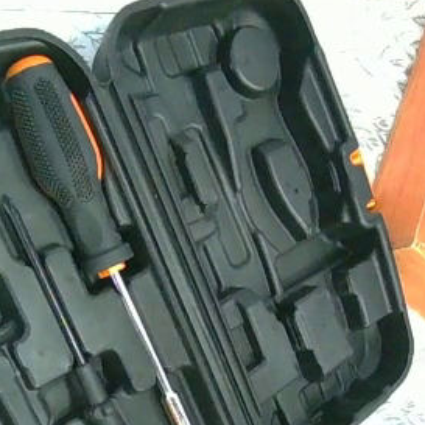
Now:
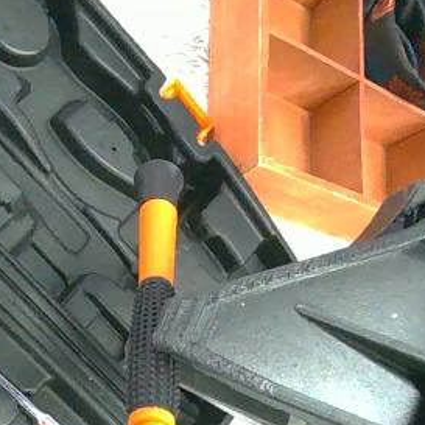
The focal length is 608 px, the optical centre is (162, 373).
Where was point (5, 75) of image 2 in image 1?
[233, 99]
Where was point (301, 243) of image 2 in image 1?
[412, 328]
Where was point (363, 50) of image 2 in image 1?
out of view
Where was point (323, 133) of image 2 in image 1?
out of view
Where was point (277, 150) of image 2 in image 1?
out of view
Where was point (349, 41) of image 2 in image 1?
out of view
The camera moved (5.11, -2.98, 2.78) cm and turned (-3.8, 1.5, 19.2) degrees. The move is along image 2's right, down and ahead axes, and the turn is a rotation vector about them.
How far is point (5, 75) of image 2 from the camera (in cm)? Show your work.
In image 1: (233, 99)
Lens distortion: small
With the camera's turn undone = (233, 99) rotated by (3.8, -1.5, -19.2) degrees = (115, 44)
Parallax in x = 115 - 5 = 110 px
Pixels from centre = 115 - 162 = -47 px
Depth = (focal length · move right - pixels from centre · move ahead) / parallax = (608 · 5.11 - (-47) · 2.78) / 110 = (3106.88 - (-130.66)) / 110 = 3237.54 / 110 = 29.4 cm
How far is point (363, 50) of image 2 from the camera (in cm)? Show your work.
In image 1: out of view, so can't triangulate
Estimated depth ≈ 40.3 cm
